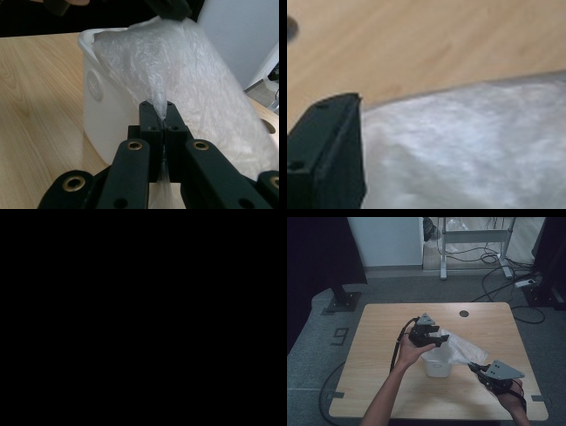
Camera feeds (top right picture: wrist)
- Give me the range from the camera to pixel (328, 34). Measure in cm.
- I'd estimate 42.9 cm.
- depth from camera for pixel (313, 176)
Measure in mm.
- 80 mm.
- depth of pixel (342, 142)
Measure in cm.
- That's 9.6 cm.
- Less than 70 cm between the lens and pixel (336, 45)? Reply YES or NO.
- YES
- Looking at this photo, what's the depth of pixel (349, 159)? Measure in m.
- Estimated at 0.101 m.
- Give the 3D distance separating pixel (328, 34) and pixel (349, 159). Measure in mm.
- It's about 344 mm.
